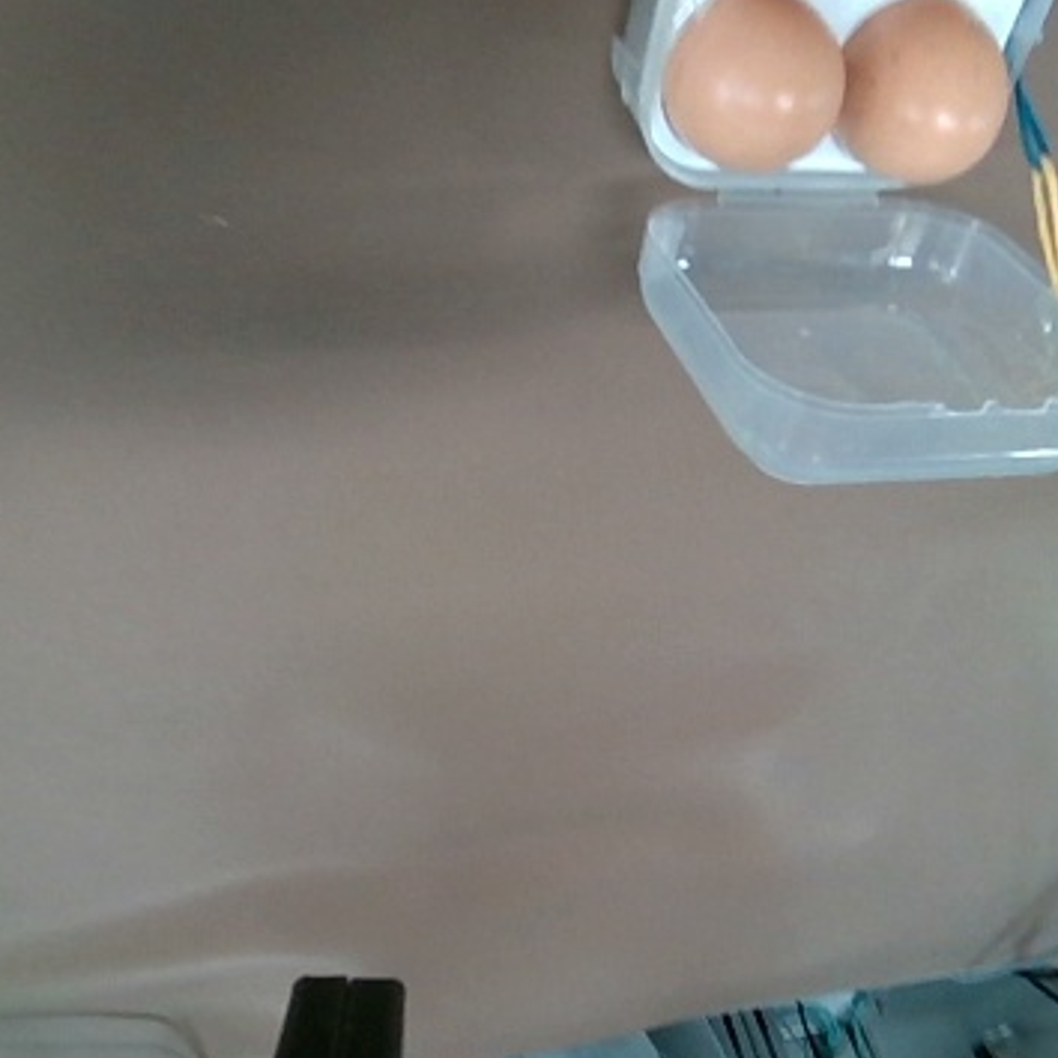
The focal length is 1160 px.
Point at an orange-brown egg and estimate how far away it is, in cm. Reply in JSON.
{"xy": [751, 85], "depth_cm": 27.1}
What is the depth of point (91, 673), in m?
0.45
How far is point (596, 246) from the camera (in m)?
0.36
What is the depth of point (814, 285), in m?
0.33
